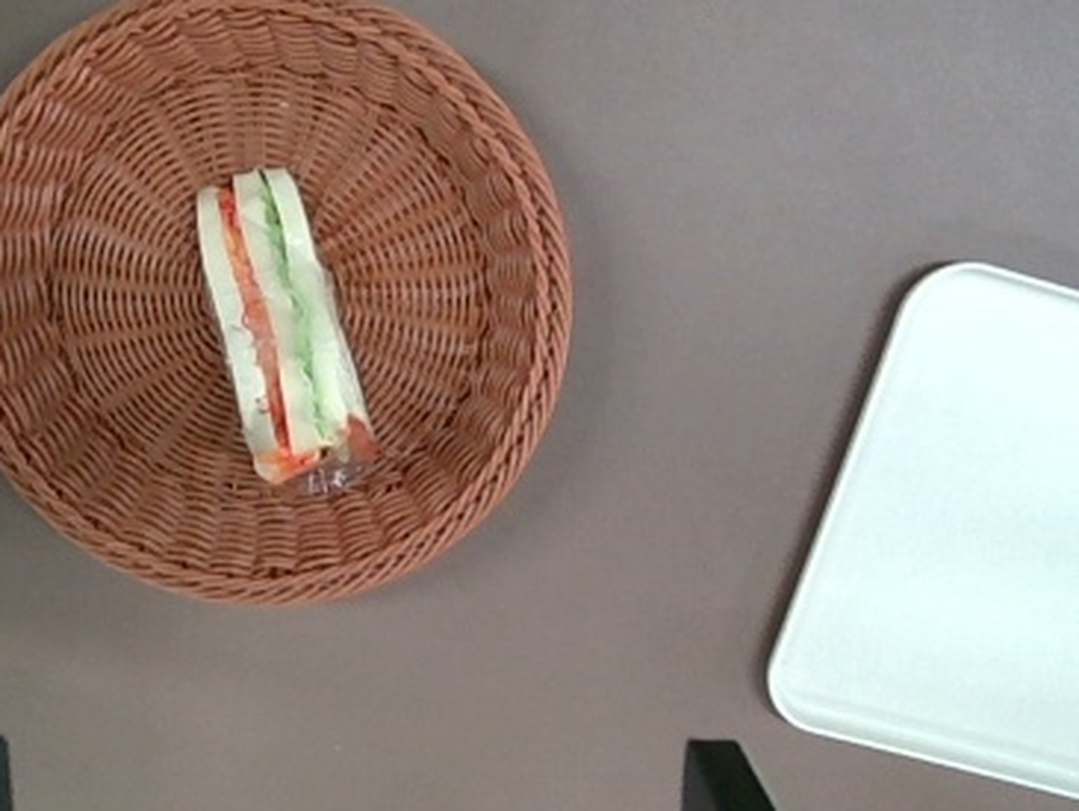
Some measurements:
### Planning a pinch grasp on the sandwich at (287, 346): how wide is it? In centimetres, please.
5.0 centimetres

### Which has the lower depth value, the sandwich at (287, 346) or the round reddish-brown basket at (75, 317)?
the sandwich

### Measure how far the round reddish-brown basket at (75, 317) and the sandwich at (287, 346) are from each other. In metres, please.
0.149 metres

